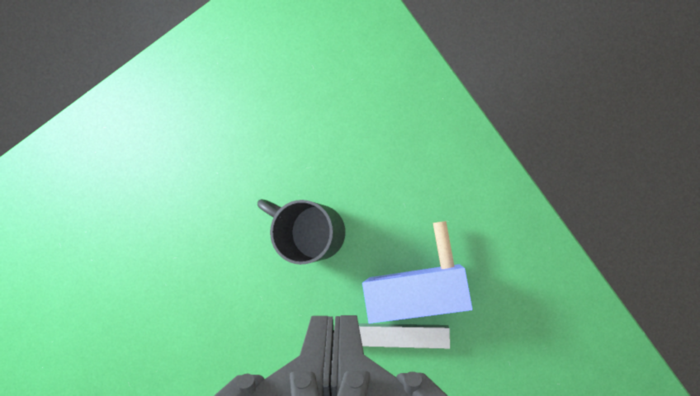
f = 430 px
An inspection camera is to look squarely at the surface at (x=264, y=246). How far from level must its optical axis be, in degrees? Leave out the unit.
90
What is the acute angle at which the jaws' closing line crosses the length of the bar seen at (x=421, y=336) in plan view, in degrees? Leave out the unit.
0
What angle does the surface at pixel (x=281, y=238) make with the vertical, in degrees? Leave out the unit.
0
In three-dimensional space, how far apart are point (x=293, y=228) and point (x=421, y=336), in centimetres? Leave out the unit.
20.2
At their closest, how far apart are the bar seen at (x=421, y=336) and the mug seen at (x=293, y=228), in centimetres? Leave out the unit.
8.3
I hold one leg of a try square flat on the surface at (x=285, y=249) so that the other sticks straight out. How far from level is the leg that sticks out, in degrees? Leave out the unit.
0
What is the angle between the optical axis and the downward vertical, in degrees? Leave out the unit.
11
